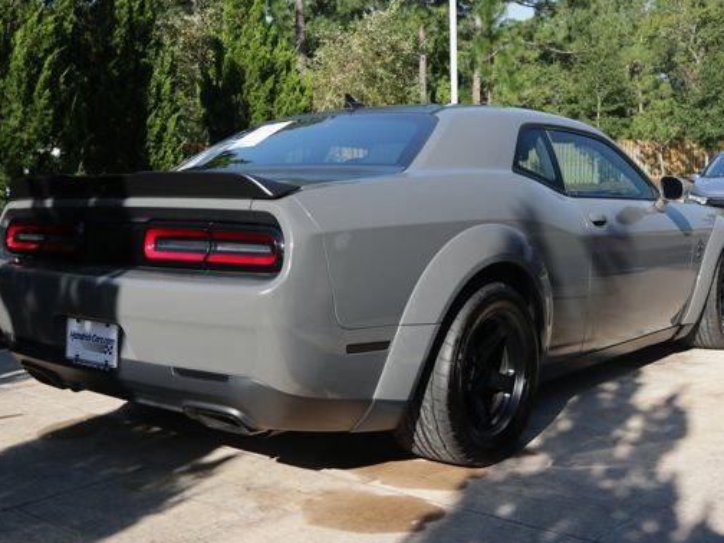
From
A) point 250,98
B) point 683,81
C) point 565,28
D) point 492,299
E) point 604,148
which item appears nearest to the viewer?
point 492,299

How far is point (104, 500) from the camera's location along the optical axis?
141 inches

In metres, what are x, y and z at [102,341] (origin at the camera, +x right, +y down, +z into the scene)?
(-0.97, 0.26, 3.56)

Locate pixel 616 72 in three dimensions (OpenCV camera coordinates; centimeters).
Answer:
(976, -761, 3667)

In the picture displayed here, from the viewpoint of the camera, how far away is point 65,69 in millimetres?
8987

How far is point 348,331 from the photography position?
325 cm

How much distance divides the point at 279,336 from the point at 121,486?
1129 millimetres

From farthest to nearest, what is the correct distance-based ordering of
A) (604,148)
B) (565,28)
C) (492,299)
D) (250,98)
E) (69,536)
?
(565,28)
(250,98)
(604,148)
(492,299)
(69,536)

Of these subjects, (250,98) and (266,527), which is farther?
(250,98)

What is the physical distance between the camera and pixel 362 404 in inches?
134

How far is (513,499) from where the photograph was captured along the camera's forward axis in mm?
3531

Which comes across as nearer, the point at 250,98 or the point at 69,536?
the point at 69,536

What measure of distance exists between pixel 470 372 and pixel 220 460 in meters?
1.15

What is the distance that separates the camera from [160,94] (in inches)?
398

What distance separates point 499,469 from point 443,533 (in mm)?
758

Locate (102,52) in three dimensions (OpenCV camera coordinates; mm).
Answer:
(-2609, -2202, 9637)

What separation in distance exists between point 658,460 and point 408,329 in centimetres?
134

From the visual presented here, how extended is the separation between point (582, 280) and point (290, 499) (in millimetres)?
1767

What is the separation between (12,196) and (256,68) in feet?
28.4

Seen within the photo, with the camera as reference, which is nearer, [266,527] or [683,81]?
[266,527]

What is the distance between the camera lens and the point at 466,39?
35.6 meters

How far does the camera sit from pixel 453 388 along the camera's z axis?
3.65 m

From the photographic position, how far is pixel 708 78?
37.4m
